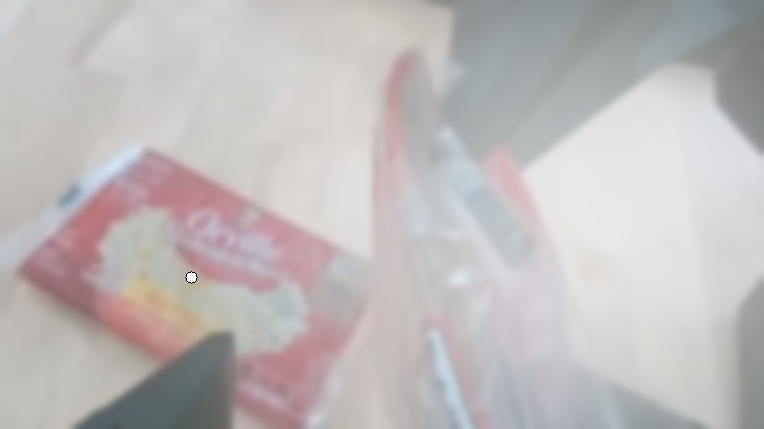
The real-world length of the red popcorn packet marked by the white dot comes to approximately 172 mm.
